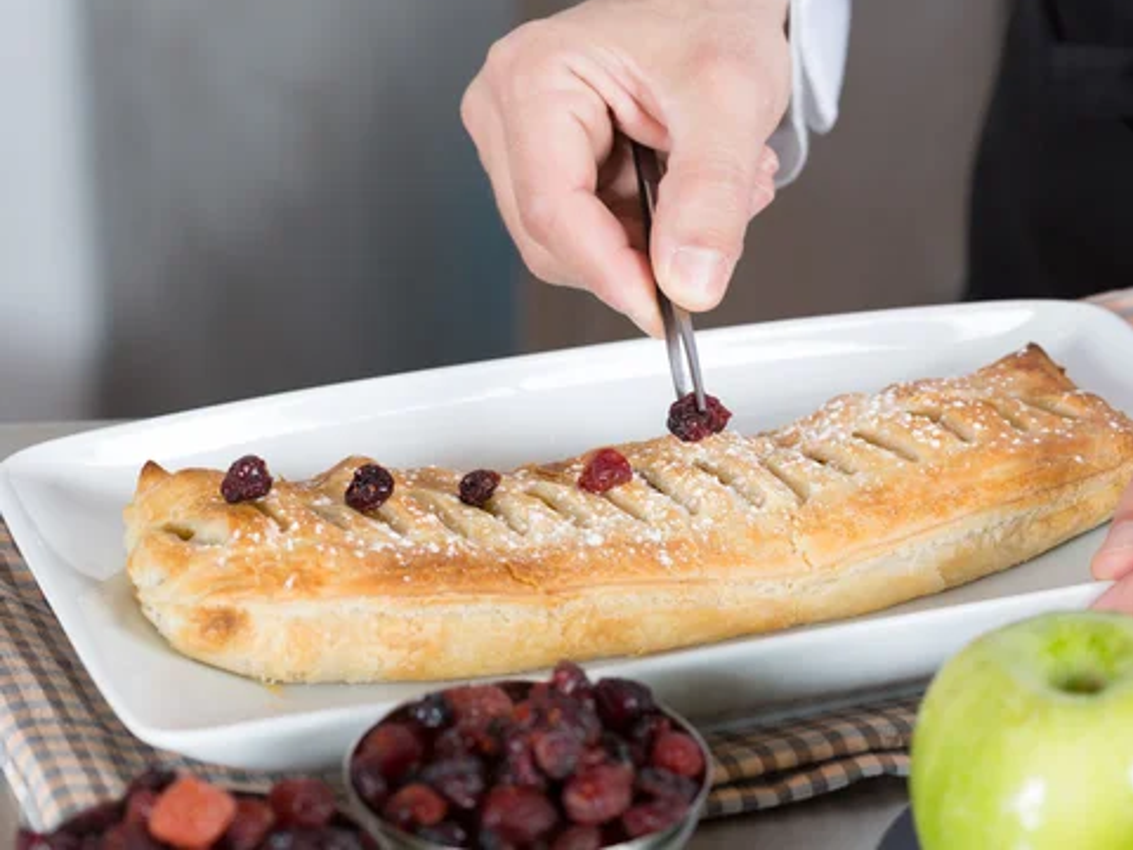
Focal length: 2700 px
(1) How far off is the metal tweezers at [666, 308] from whoever took this picture (millimeters)?
Solution: 768 millimeters.
(2) Camera distance of the surface at [17, 641] (millimeters)?
Solution: 715 millimeters.
(3) Measure the metal tweezers at [666, 308] to the surface at [555, 482], straight line. Answer in millimeters.
Solution: 61 millimeters.
(4) Estimate, in the real 3D scene, the distance from the surface at [680, 459] to the surface at [17, 641]. Answer in millimeters.
Solution: 187 millimeters.
